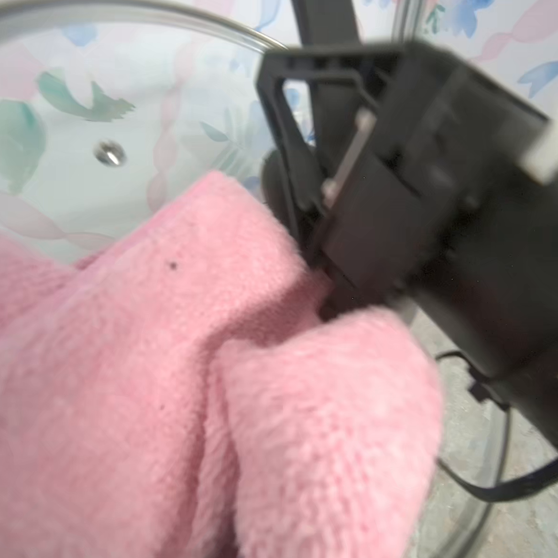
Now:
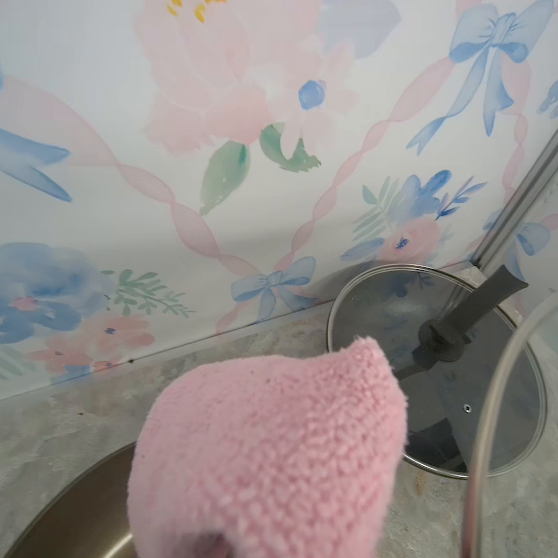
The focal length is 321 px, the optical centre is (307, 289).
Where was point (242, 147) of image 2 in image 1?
[21, 105]
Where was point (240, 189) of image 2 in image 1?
[48, 155]
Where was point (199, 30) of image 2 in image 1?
out of view
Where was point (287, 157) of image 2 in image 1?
[86, 107]
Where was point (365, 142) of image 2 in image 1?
[176, 72]
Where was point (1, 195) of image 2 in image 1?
out of view
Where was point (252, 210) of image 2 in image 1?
[77, 176]
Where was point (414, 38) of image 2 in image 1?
out of view
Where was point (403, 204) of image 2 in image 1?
[259, 134]
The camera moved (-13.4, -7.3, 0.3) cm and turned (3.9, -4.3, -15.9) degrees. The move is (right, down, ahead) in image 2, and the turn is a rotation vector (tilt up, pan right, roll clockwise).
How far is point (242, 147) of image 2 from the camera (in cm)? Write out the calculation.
Same point in image 1: (21, 105)
Lens distortion: small, but non-square pixels can throw off triangulation
Depth ≈ 34.8 cm
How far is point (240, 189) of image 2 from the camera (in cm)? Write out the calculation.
Same point in image 1: (48, 155)
Lens distortion: small, but non-square pixels can throw off triangulation
Depth ≈ 38.3 cm
